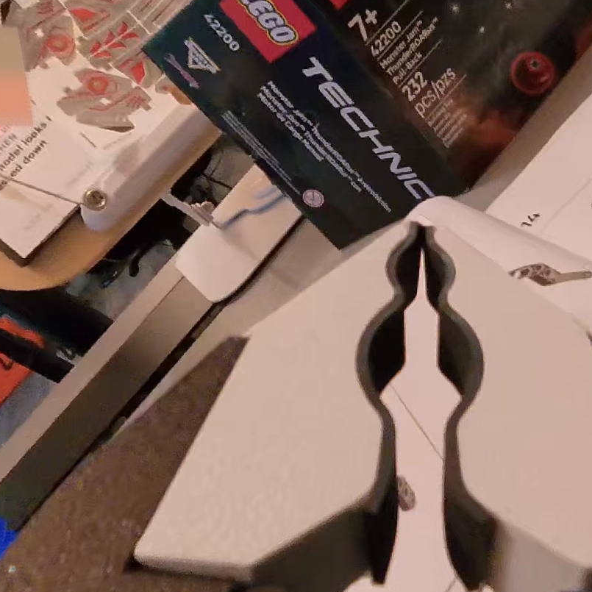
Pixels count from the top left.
(1) From this vantage point, how far off is the surface at 418,249?
Solution: 12.4 centimetres.
(2) What is the depth value of the surface at 65,573?
Solution: 7.0 centimetres.
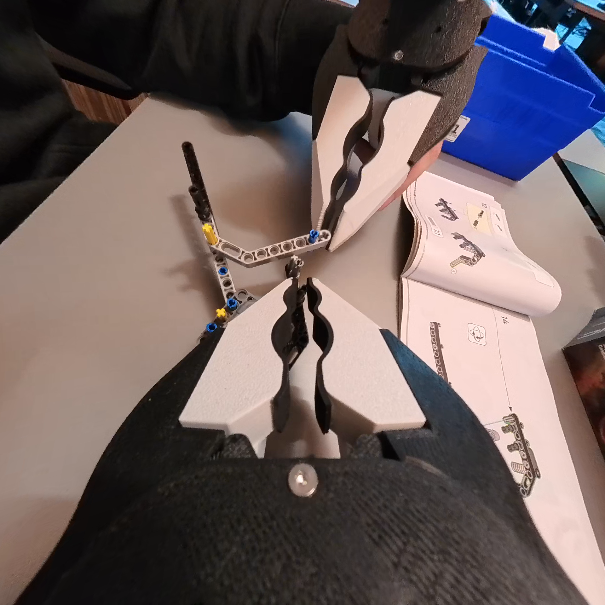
(3) From this vantage point, how far off is the surface at 179,172?
Solution: 22.5 centimetres.
(4) What is the depth value of the surface at 252,435?
Solution: 6.9 centimetres.
